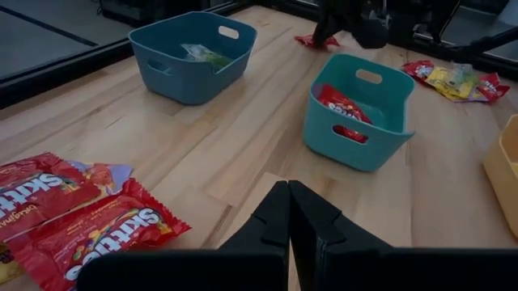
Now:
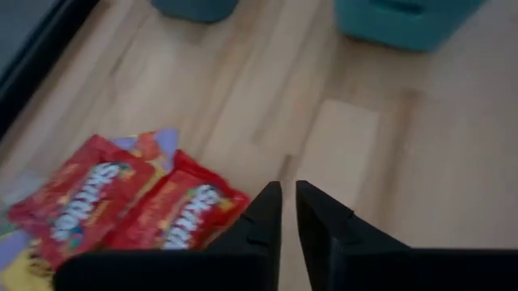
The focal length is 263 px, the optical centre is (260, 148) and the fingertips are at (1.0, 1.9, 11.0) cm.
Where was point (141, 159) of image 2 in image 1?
[89, 181]
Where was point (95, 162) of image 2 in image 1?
[40, 171]
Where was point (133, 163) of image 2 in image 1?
[80, 181]
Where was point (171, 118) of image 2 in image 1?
[129, 160]
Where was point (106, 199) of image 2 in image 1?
[35, 204]
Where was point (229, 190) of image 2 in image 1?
[171, 218]
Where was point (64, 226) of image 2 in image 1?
out of view
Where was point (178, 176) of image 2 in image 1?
[124, 198]
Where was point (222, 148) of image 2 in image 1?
[171, 190]
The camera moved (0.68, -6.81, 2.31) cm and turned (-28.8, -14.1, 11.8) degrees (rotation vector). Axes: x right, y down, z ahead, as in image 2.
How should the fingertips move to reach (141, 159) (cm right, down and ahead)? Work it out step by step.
Match in image 1: (89, 181)
Lens distortion: small
Without the rotation = (89, 181) rotated by (28.8, 14.1, -11.8) degrees = (162, 75)
Disparity in y = 75 − 159 = -84 px
Pixels from centre = 75 − 148 = -73 px
Depth = (focal length × move down − pixels from centre × move ahead) / disparity = (263 × (-6.81) − (-73) × 2.31) / (-84) = (-1791.03 − (-168.63)) / (-84) = -1622.4 / (-84) = 19.3 cm
Right of the camera = (x − centre x) × depth / focal length = (141 − 260) × 19.3 / 263 = -8.7 cm
Down from the camera = (y − centre y) × depth / focal length = (159 − 148) × 19.3 / 263 = 0.8 cm
Offset = (right, down, depth) − fingertips = (-8.7, 0.8, 19.3) − (1.0, 1.9, 11.0) = (-9.7, -1.1, 8.3) cm
Between the fingers? no
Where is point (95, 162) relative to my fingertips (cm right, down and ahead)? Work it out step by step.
Match in image 1: (40, 171)
Lens distortion: small
Without the rotation = (40, 171) rotated by (28.8, 14.1, -11.8) degrees = (122, 75)
Disparity in y = 75 − 162 = -87 px
Pixels from centre = 75 − 148 = -73 px
Depth = (focal length × move down − pixels from centre × move ahead) / disparity = (263 × (-6.81) − (-73) × 2.31) / (-87) = (-1791.03 − (-168.63)) / (-87) = -1622.4 / (-87) = 18.6 cm
Right of the camera = (x − centre x) × depth / focal length = (95 − 260) × 18.6 / 263 = -11.7 cm
Down from the camera = (y − centre y) × depth / focal length = (162 − 148) × 18.6 / 263 = 1.0 cm
Offset = (right, down, depth) − fingertips = (-11.7, 1.0, 18.6) − (1.0, 1.9, 11.0) = (-12.7, -0.9, 7.6) cm
Between the fingers? no
